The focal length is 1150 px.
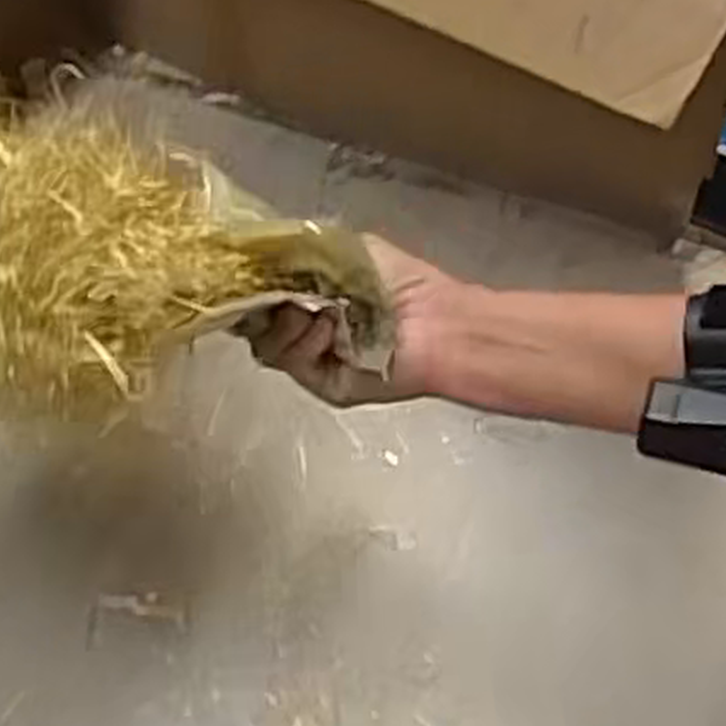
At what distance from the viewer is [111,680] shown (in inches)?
24.77

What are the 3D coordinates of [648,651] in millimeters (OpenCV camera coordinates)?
(152, 152, 650)

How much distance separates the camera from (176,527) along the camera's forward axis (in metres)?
0.68

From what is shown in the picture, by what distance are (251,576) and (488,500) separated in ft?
0.47

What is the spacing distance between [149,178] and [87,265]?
7.7 cm

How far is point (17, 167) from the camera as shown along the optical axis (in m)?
0.51

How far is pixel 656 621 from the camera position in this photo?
65.4 cm

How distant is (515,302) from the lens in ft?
1.75

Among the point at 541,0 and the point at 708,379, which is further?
the point at 541,0

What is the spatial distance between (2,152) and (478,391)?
0.802ft

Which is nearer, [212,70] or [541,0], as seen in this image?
[541,0]

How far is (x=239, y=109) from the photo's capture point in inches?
35.59

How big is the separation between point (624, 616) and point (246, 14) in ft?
1.88

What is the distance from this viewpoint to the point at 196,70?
98.4 centimetres

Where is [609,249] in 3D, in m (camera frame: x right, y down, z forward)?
(0.175, -0.082, 0.826)

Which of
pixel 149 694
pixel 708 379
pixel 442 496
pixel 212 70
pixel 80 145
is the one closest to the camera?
pixel 708 379

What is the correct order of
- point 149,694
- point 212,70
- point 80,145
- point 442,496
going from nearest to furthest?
1. point 80,145
2. point 149,694
3. point 442,496
4. point 212,70

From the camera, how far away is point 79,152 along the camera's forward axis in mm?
525

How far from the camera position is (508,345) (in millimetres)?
529

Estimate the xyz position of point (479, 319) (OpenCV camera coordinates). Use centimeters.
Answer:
(5.3, -2.1, 53.2)

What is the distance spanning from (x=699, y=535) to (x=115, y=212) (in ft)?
1.21

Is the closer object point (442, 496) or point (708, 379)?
point (708, 379)

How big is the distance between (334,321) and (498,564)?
208 mm
